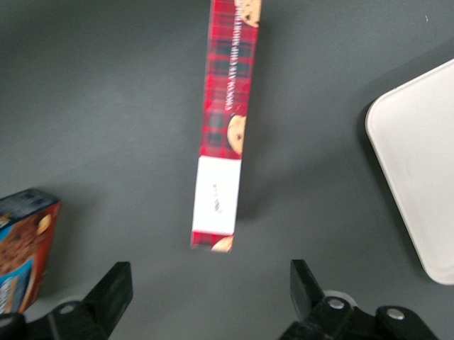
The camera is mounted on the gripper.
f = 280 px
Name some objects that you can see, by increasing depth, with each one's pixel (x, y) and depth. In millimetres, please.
1. red plaid cookie box: [233, 30], 231 mm
2. brown snack box: [28, 217], 295 mm
3. white plastic tray: [410, 128], 325 mm

